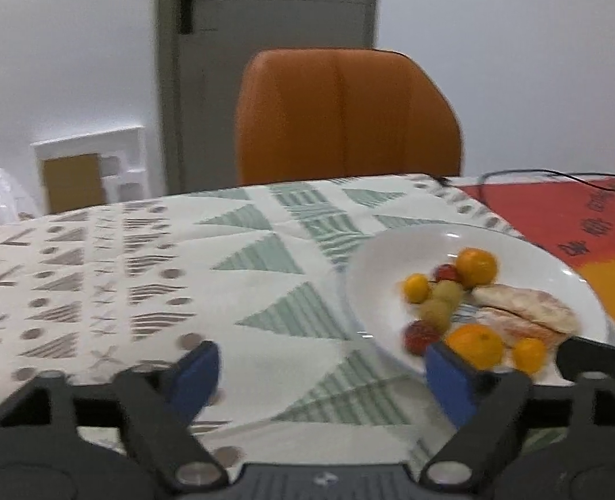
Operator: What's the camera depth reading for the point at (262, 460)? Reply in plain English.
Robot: I'd say 0.214 m.
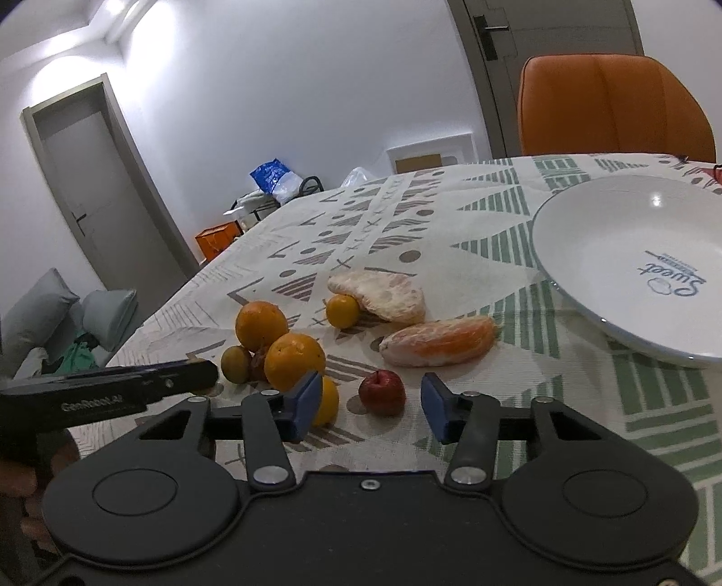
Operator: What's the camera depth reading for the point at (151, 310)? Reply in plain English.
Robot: I'd say 2.285 m.
